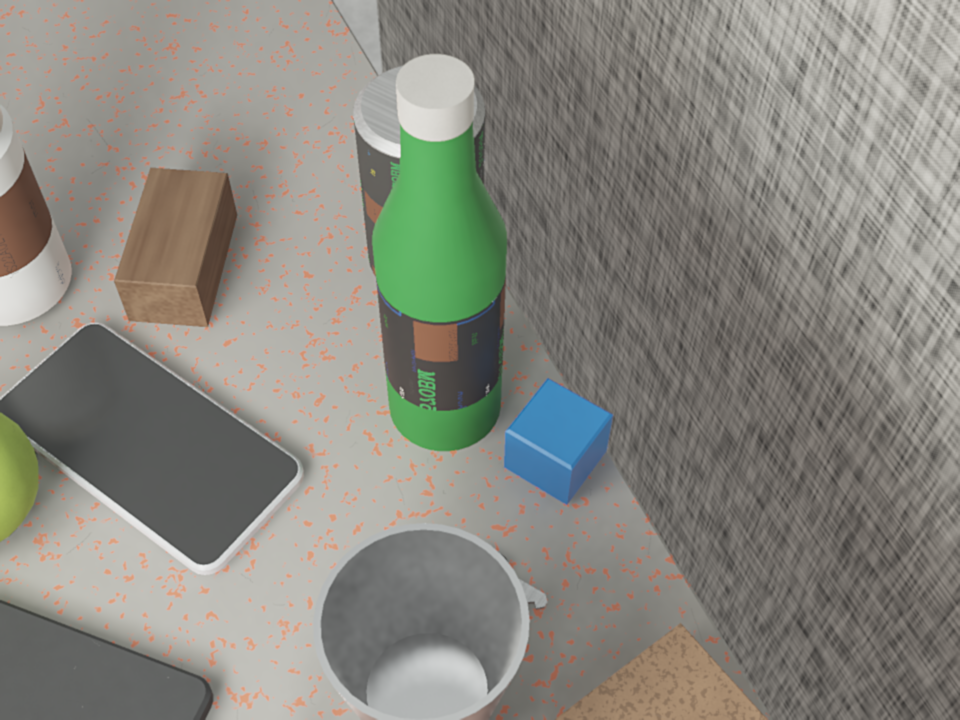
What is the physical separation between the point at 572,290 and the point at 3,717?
927mm

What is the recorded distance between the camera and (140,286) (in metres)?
0.678

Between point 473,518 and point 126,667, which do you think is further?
point 473,518

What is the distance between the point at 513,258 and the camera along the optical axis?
5.130 ft

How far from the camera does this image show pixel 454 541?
0.543 meters

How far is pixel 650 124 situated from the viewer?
1077 mm

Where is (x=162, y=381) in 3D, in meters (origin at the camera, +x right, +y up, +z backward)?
(-0.169, -0.011, -0.675)

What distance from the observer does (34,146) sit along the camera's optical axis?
30.76 inches

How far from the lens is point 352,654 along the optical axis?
0.563 m

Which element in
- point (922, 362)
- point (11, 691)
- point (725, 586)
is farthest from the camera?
point (725, 586)

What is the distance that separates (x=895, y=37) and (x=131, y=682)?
0.546 m

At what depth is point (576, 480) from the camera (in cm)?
63.3

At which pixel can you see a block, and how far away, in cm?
(177, 247), 68.9 cm

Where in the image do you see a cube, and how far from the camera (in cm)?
(557, 440), 62.1 cm

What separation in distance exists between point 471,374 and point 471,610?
112mm

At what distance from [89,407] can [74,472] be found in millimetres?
39

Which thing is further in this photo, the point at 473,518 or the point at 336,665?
the point at 473,518

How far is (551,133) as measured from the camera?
129.6 cm

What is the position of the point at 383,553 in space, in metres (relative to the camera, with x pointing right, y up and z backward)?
(-0.042, -0.083, -0.546)
